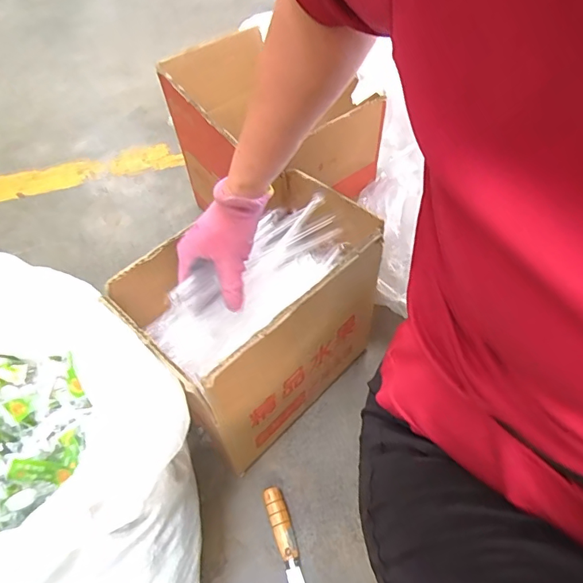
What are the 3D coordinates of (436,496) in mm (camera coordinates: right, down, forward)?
(93, 130, 289)

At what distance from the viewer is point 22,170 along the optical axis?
1034 mm

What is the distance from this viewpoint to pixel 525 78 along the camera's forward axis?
131 millimetres

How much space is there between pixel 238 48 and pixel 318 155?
323 mm

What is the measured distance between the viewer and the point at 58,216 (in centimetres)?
94.8

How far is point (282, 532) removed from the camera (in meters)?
0.555

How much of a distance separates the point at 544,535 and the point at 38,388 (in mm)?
501

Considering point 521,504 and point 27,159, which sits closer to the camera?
point 521,504

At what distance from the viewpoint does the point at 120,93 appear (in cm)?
125.2

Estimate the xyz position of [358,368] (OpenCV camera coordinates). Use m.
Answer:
(0.106, 0.122, 0.719)

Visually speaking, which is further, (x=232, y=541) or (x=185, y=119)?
(x=185, y=119)

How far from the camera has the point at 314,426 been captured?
0.662 metres

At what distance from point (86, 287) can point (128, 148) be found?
0.719 metres

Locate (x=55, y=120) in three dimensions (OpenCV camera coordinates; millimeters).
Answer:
(-594, -430, 1145)

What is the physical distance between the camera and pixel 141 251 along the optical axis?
931mm

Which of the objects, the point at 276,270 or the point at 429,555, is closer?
the point at 429,555

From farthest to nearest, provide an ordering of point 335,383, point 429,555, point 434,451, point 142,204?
point 142,204
point 335,383
point 434,451
point 429,555

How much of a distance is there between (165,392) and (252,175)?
0.742 ft

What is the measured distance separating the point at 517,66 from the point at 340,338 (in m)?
0.497

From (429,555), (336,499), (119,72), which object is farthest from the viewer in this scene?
(119,72)

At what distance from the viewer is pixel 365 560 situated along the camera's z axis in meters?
0.552

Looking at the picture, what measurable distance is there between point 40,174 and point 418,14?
1.078m

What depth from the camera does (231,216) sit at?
447 millimetres
